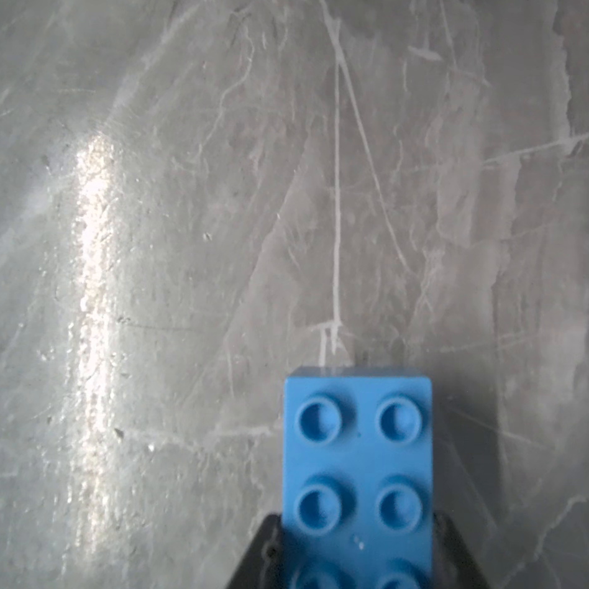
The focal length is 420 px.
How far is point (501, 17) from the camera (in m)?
0.138
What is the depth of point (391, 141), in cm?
13.5
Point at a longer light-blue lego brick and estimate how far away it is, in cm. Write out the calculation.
Position in the image: (355, 413)
Endpoints: (282, 524), (432, 525)
Span in pixels = √((432 - 282)² + (525 - 524)²) = 150 px
True span ≈ 3.0 cm
Depth = focal length × true span / span in pixels = 420 × 3.0 / 150 = 8.4 cm
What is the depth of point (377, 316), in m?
0.133
